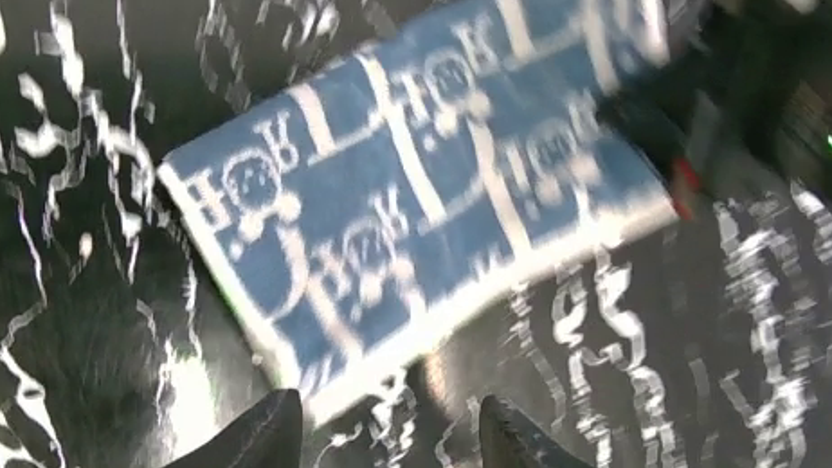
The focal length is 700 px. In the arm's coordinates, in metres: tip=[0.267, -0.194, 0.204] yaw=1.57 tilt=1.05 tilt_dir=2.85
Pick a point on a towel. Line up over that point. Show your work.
Towel: at (438, 170)
Spot straight below the gripper: (199, 402)
Offset right in the picture: about 0.109 m
Offset up in the picture: about 0.119 m
Picture right, in the arm's axes = (cos(yaw), sin(yaw)) = (cos(1.57), sin(1.57)) = (0.001, 1.000)
Picture up, in the arm's axes = (-sin(yaw), cos(yaw)) = (-1.000, 0.001)
Move = offset right * picture right + offset up * picture up = 0.109 * (0.001, 1.000) + 0.119 * (-1.000, 0.001) = (-0.119, 0.109) m
Target = tip + move = (0.267, -0.194) + (-0.119, 0.109) = (0.148, -0.085) m
Length of the move = sqrt((-0.119)^2 + 0.109^2) = 0.161 m
Lined up before the move (within 0.02 m)? 0.161 >= 0.02, so no
